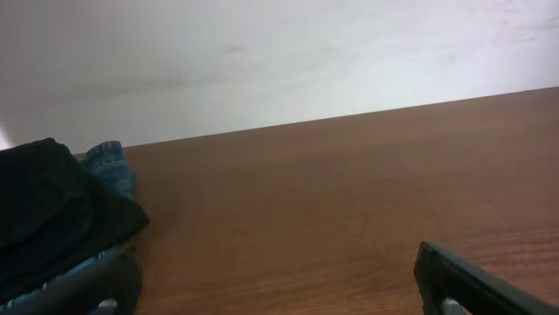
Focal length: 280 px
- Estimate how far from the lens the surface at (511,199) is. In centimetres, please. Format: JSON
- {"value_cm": 34.8}
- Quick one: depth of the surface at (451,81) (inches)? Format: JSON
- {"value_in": 24.3}
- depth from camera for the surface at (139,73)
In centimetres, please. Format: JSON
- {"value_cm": 55.3}
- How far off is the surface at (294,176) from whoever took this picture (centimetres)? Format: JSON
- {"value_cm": 44.6}
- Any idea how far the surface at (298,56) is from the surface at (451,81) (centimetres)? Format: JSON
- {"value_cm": 34.5}
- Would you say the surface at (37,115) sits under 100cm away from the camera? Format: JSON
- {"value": true}
